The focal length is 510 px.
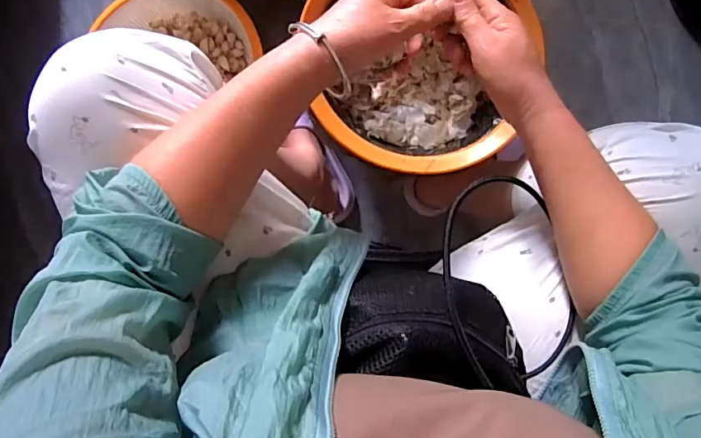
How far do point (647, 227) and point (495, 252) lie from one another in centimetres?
14.9

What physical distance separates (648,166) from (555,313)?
15.6 centimetres

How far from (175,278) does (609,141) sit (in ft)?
1.287

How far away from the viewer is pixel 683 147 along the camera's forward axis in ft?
1.243

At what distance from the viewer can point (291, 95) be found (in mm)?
346

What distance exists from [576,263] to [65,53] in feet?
1.429

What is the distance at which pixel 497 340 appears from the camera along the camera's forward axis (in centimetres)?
37.8

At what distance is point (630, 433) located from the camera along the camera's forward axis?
223 millimetres

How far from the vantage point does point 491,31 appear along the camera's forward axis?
0.369 m

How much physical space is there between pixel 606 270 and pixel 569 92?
1.817 feet

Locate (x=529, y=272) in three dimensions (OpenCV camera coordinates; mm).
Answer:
(161, 47, 436)

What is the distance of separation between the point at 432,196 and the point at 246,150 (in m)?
0.474

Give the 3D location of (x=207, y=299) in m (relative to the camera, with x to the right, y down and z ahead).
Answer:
(-0.112, 0.061, 0.383)

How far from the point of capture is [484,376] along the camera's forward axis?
1.126ft

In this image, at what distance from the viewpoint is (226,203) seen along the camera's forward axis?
1.152 ft

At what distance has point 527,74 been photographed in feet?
1.197

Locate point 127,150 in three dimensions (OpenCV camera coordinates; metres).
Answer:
(-0.166, -0.053, 0.353)

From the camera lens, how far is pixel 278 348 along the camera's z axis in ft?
0.876
